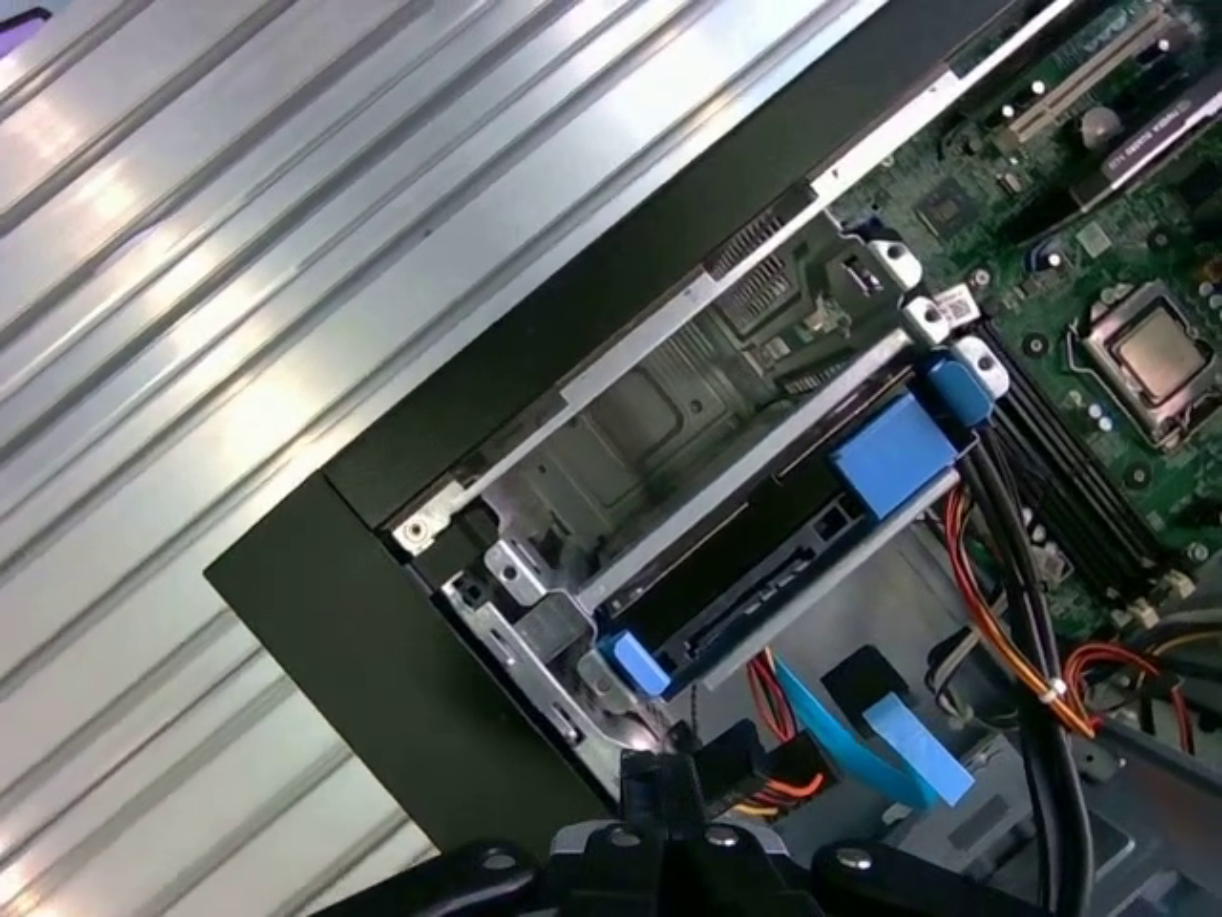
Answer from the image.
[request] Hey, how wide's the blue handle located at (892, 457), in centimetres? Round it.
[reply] About 3 centimetres.
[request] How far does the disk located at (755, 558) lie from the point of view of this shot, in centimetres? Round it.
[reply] About 19 centimetres.
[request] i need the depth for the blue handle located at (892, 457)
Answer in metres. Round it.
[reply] About 0.19 metres.
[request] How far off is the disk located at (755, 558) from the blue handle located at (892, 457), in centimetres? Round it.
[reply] About 4 centimetres.
